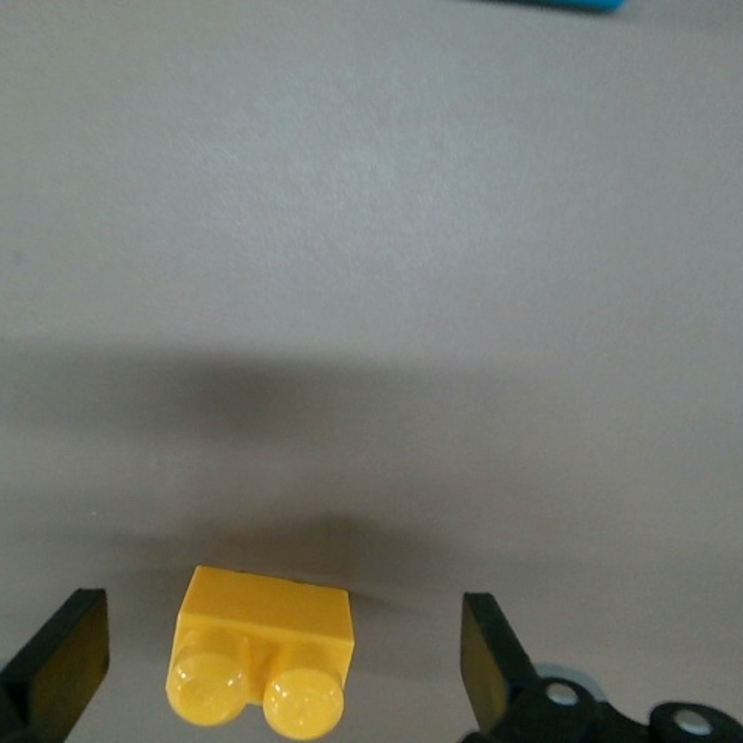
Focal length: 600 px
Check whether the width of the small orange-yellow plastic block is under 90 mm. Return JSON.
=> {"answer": true}
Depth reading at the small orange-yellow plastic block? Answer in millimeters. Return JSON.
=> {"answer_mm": 206}
